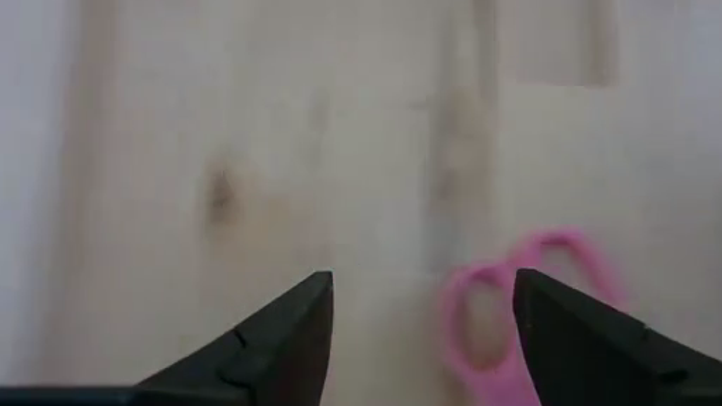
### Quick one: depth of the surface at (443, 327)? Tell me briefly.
The camera is separated from the surface at (443, 327) by 5.2 inches.

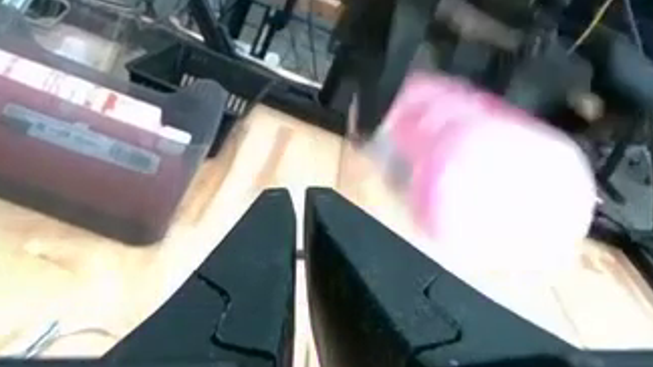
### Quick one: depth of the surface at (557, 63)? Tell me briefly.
The camera is separated from the surface at (557, 63) by 11.9 inches.

